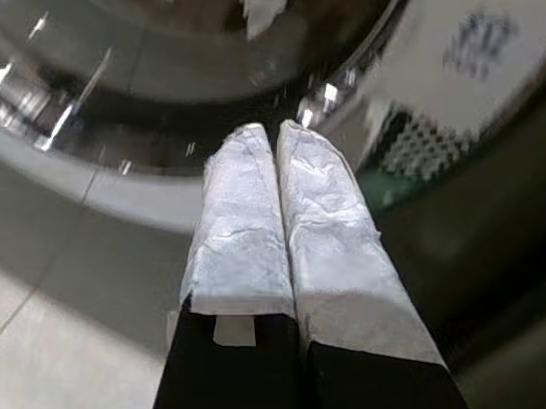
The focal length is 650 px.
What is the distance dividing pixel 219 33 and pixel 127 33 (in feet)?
0.203

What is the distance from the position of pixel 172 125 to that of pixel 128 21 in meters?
0.083

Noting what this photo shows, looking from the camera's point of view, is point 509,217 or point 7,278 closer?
point 509,217

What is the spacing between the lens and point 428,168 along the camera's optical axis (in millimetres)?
358

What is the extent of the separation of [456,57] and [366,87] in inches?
1.83

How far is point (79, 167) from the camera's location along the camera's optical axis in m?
0.472

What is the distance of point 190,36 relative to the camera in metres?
0.360

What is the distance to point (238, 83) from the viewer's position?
37.6 centimetres

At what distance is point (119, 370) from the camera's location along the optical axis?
29.71 inches

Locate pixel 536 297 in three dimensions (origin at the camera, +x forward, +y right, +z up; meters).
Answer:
(0.413, 0.159, -0.056)

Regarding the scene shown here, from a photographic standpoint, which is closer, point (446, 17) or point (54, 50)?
point (446, 17)

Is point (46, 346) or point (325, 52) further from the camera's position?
point (46, 346)

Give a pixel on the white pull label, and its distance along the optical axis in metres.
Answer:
(484, 36), 0.292 metres

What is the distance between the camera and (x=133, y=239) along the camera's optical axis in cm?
53.3

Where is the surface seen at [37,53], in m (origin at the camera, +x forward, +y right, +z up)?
(0.417, -0.157, 0.100)

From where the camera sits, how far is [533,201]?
1.220 ft

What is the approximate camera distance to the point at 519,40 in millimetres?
287

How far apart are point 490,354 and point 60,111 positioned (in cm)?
34.4
